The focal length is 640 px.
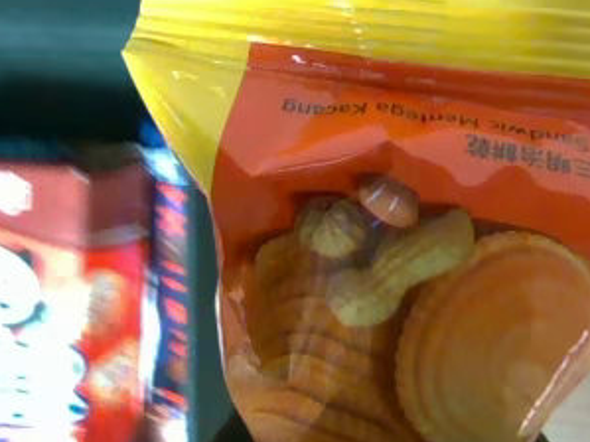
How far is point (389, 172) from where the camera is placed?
7.2 cm

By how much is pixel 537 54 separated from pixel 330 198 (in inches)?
1.27

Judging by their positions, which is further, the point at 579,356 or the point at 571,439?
the point at 571,439

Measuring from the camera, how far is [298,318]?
0.070 meters

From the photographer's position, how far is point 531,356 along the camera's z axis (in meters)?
0.066

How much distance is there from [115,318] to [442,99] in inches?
6.08

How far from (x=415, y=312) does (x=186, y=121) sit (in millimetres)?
36

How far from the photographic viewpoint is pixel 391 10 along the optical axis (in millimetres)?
82

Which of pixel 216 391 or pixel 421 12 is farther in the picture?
pixel 216 391

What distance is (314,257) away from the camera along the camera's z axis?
0.231 feet

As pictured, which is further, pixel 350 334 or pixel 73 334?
pixel 73 334

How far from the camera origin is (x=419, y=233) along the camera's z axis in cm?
6.8

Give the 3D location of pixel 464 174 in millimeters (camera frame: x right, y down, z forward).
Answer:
(19, -5, 70)

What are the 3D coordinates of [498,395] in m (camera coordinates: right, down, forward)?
(0.021, 0.018, 0.066)

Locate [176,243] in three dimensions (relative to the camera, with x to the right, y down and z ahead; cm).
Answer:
(-3.5, 0.6, 19.9)

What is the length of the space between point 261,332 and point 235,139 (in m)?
0.023

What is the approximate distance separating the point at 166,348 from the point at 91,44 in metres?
0.107

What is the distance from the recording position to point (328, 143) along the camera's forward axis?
0.243 ft

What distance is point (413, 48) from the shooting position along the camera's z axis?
80 millimetres

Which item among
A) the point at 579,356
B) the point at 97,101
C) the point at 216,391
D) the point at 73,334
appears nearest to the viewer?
the point at 579,356

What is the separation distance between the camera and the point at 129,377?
0.214m

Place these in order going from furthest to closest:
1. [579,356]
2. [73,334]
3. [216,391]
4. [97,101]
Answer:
[97,101] → [73,334] → [216,391] → [579,356]
